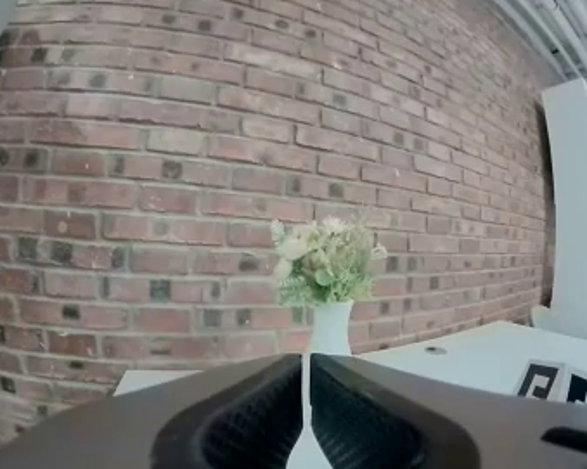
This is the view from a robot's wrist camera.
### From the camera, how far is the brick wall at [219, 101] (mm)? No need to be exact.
528

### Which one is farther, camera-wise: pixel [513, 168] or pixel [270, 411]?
pixel [513, 168]

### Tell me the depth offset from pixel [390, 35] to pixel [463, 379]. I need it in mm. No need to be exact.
-231

